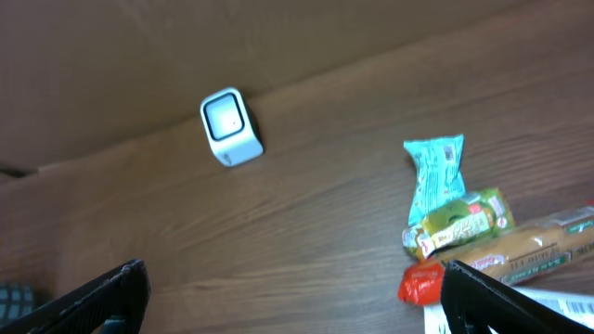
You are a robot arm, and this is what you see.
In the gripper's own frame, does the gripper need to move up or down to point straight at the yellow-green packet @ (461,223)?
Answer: down
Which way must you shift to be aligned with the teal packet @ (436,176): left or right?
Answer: right
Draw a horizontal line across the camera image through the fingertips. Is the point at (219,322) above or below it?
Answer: below
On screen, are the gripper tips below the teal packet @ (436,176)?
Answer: yes
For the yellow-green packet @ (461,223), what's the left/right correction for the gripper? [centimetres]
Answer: right: 21.2
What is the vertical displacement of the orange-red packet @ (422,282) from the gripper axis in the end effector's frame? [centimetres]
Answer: down: 20.1
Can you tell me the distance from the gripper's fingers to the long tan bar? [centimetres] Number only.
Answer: 37.2
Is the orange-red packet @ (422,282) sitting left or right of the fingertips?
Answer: right
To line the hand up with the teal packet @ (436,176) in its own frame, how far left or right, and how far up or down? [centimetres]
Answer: right: 20.7; down: 12.7
